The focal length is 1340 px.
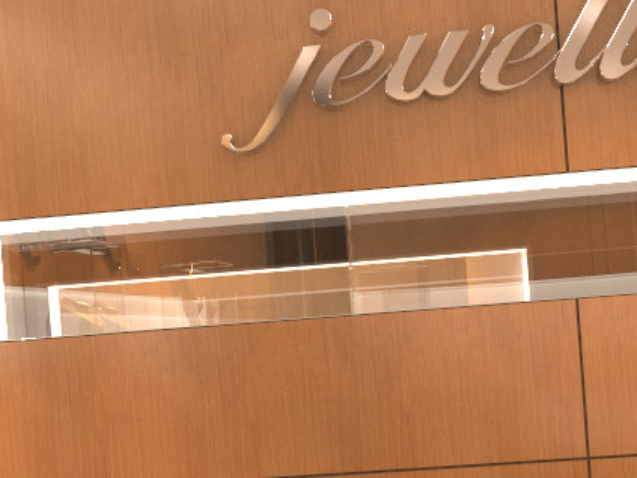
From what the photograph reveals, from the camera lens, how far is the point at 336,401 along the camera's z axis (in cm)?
435

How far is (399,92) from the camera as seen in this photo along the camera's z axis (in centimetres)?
437

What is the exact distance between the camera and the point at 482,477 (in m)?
4.31

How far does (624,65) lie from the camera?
171 inches

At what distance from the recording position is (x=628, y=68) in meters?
4.34

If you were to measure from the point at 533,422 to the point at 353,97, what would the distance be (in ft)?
3.93

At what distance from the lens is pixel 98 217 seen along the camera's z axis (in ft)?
14.6

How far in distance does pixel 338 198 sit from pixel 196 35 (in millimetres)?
714

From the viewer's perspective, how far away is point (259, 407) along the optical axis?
14.3 feet

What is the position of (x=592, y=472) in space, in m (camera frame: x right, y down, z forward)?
(0.88, 0.75, 4.29)

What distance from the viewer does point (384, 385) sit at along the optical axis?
434 cm

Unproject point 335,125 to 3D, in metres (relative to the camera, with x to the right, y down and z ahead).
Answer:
(0.05, -0.37, 4.42)

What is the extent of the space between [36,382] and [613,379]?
6.19 ft

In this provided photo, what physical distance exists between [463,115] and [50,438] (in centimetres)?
172

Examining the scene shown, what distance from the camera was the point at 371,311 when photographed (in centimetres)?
437

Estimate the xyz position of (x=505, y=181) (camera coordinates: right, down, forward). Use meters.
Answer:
(0.60, -0.18, 4.39)

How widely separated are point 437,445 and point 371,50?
51.2 inches

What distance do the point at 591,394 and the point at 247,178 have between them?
4.31 ft
